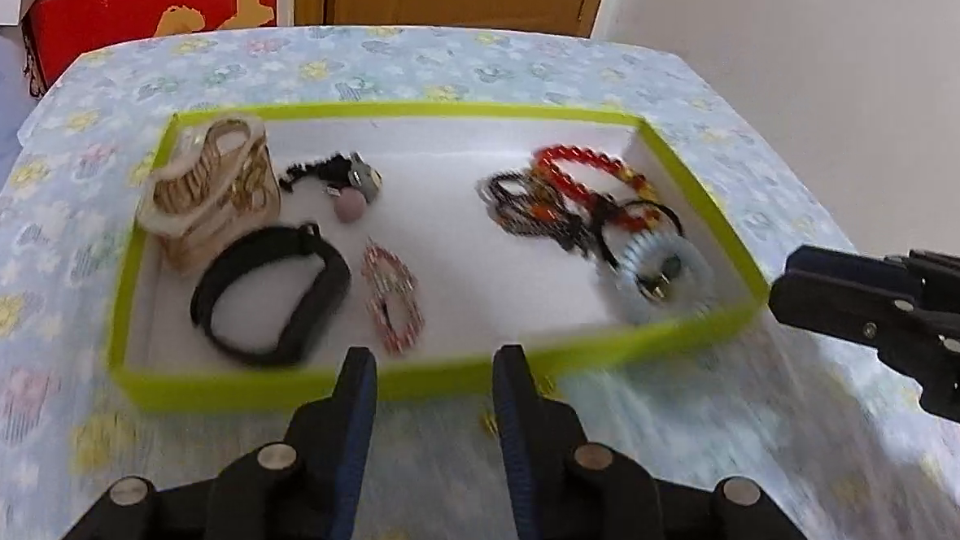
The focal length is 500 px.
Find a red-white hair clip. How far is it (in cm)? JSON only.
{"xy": [392, 298], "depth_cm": 20.7}
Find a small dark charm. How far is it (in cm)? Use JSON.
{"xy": [342, 176], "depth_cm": 23.9}
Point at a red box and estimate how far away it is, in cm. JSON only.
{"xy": [154, 6], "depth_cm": 59.5}
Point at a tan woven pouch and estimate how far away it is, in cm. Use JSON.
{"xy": [211, 193], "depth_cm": 19.0}
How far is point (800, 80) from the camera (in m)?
0.927
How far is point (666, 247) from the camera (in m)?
0.227
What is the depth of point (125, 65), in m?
0.318
